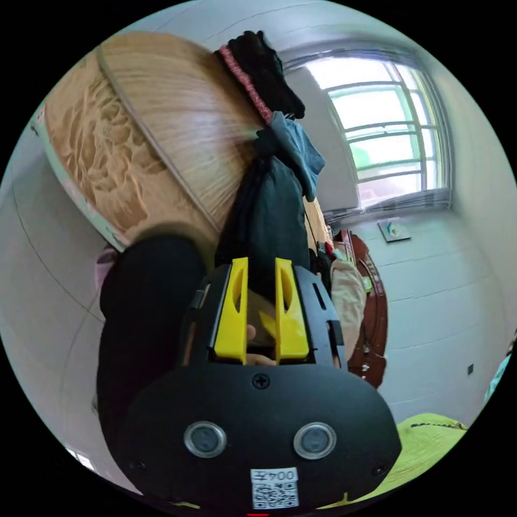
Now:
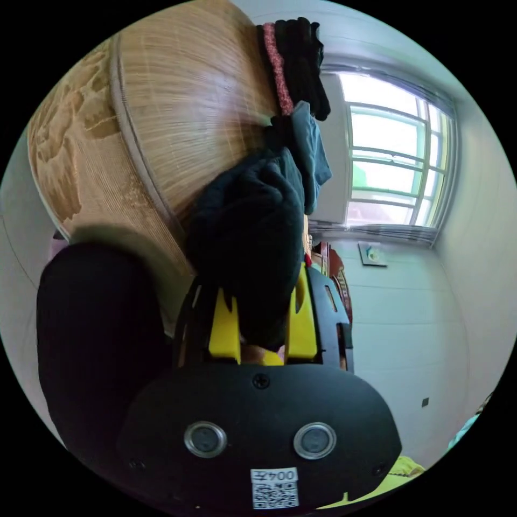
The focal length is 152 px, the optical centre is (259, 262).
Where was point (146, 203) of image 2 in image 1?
[191, 206]
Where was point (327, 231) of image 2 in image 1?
[344, 218]
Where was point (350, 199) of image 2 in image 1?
[358, 181]
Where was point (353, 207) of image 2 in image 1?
[364, 188]
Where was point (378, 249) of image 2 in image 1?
[398, 223]
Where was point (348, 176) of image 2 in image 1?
[348, 159]
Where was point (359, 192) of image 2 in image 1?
[365, 172]
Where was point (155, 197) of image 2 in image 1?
[197, 203]
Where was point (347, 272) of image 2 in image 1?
[373, 254]
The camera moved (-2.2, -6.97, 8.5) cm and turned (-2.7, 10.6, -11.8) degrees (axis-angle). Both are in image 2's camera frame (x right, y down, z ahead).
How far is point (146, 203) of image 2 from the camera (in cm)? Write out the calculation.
Same point in image 1: (191, 206)
Lens distortion: too large to triangulate
Depth by eye ≈ 11.0 cm
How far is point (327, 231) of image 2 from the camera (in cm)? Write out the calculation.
Same point in image 1: (344, 218)
Lens distortion: too large to triangulate
Depth by eye ≈ 276.7 cm
